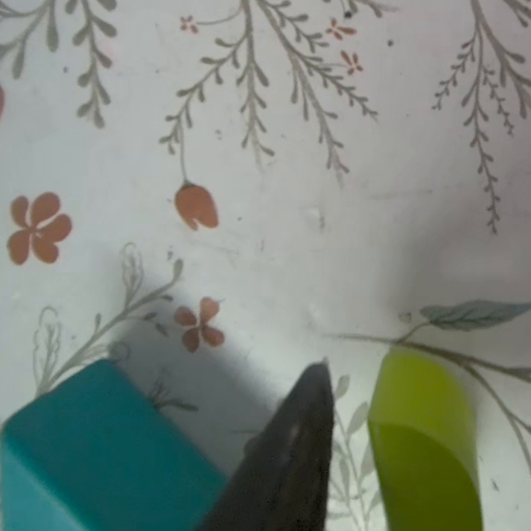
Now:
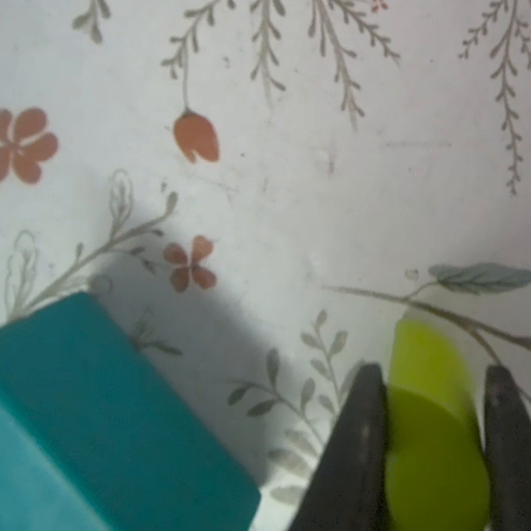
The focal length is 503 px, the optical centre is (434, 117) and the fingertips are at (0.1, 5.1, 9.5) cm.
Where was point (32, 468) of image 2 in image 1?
out of view
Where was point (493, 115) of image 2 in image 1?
[469, 160]
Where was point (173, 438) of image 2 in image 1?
[194, 490]
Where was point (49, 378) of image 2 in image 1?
[76, 446]
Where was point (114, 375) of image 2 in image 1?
[135, 435]
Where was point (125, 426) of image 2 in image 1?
[148, 483]
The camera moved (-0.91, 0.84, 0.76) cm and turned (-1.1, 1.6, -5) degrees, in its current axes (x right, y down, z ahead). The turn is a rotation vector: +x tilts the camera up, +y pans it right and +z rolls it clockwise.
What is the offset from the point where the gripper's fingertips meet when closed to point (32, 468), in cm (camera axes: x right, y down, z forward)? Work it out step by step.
Same point in image 1: out of view, so can't triangulate
Estimated depth: about 8.3 cm
Right of the camera: about -6.6 cm
Down from the camera: about 5.4 cm
Offset = (right, down, depth) - fingertips = (-6.6, 5.4, 8.3) - (0.1, 5.1, 9.5) = (-6.7, 0.3, -1.2) cm
Between the fingers? no
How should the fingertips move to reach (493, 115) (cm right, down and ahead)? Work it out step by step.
Same point in image 1: (469, 160)
Lens distortion: small
Without the rotation = (469, 160) rotated by (1.1, -1.6, 5) degrees = (451, 153)
Parallax in x = 451 - 493 = -42 px
Pixels from centre = 451 - 434 = 17 px
Depth = (focal length * move right - pixels from centre * move ahead) / parallax = (503 * (-0.91) - 17 * 0.76) / (-42) = (-457.73 - 12.92) / (-42) = -470.65 / (-42) = 11.2 cm
Right of the camera = (x - centre x) * depth / focal length = (493 - 434) * 11.2 / 503 = 1.3 cm
Down from the camera = (y - centre y) * depth / focal length = (115 - 117) * 11.2 / 503 = 0.0 cm
Offset = (right, down, depth) - fingertips = (1.3, 0.0, 11.2) - (0.1, 5.1, 9.5) = (1.2, -5.1, 1.7) cm
Between the fingers? no
